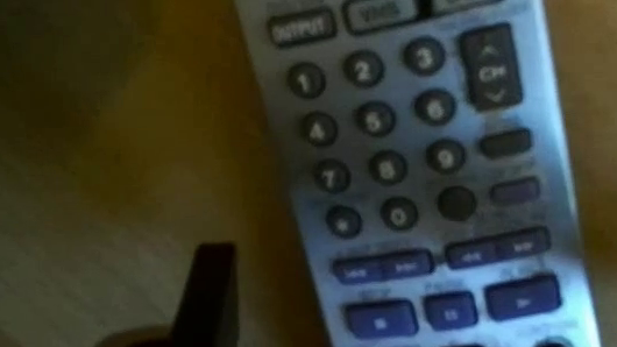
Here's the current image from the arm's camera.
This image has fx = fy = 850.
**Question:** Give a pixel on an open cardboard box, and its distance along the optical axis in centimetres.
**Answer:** Not in the image.

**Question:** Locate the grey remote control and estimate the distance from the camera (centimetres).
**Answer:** 422,121, 14.3 centimeters

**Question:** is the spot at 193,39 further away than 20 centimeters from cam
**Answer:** No.

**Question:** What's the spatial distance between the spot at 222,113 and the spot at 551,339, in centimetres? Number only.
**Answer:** 7.5

